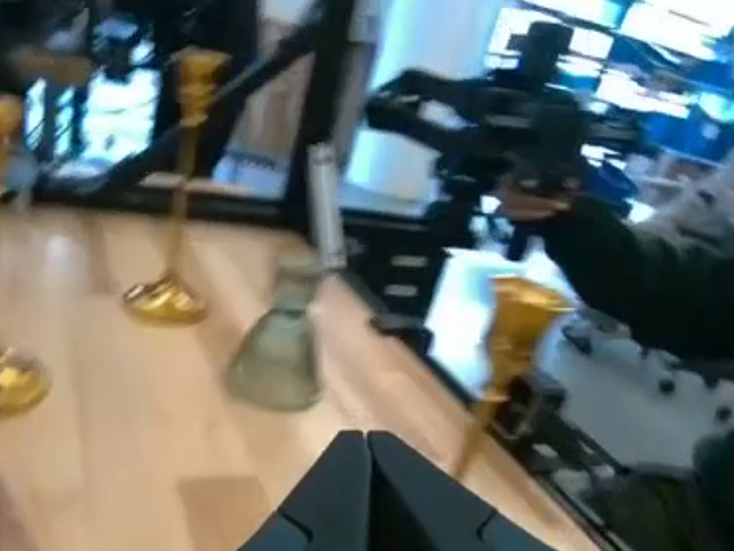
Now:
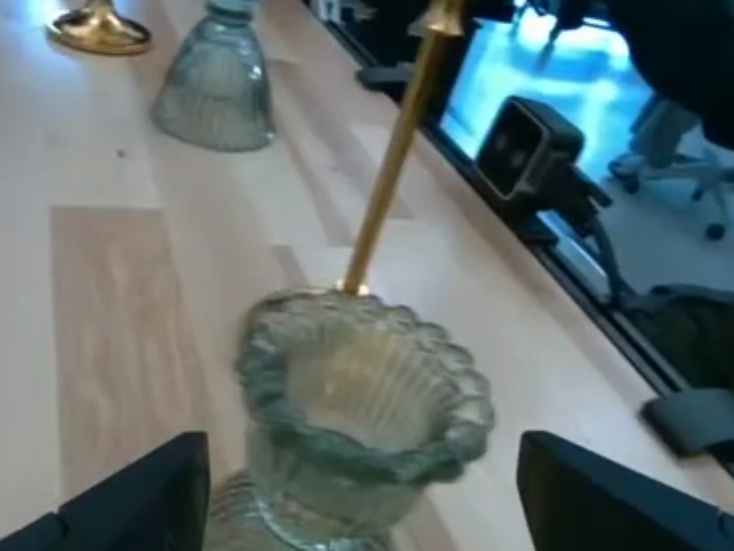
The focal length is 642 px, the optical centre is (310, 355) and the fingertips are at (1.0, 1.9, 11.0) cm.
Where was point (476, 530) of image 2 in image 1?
out of view
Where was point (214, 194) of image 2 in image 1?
[287, 454]
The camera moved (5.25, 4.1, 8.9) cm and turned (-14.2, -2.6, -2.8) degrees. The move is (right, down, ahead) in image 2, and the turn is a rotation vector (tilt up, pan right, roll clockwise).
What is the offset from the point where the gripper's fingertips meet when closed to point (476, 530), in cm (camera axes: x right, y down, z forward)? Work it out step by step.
Match in image 1: out of view, so can't triangulate
Estimated depth ~ 20.3 cm
Right of the camera = (x - centre x) * depth / focal length = (476 - 310) * 20.3 / 642 = 5.2 cm
Down from the camera = (y - centre y) * depth / focal length = (530 - 355) * 20.3 / 642 = 5.5 cm
From the fingertips = (right, down, depth) - fingertips = (5.2, 5.5, 20.3) - (1.0, 1.9, 11.0) = (4.2, 3.6, 9.3) cm
Is that point where the fingertips would close? no
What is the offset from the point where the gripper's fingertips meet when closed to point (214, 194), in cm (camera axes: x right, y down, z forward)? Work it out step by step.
Match in image 1: (287, 454)
Lens distortion: small
With the camera's turn undone = (287, 454) rotated by (14.2, 2.6, 2.8) degrees = (315, 293)
Shift in x = 315 - 214 = 101 px
Pixels from centre = 315 - 310 = 5 px
Depth = (focal length * move right - pixels from centre * move ahead) / shift = (642 * 5.25 - 5 * 8.9) / 101 = (3370.5 - 44.5) / 101 = 3326 / 101 = 32.9 cm
Right of the camera = (x - centre x) * depth / focal length = (214 - 310) * 32.9 / 642 = -4.9 cm
Down from the camera = (y - centre y) * depth / focal length = (194 - 355) * 32.9 / 642 = -8.3 cm
From the fingertips = (right, down, depth) - fingertips = (-4.9, -8.3, 32.9) - (1.0, 1.9, 11.0) = (-5.9, -10.2, 21.9) cm
Is that point where the fingertips would close? no
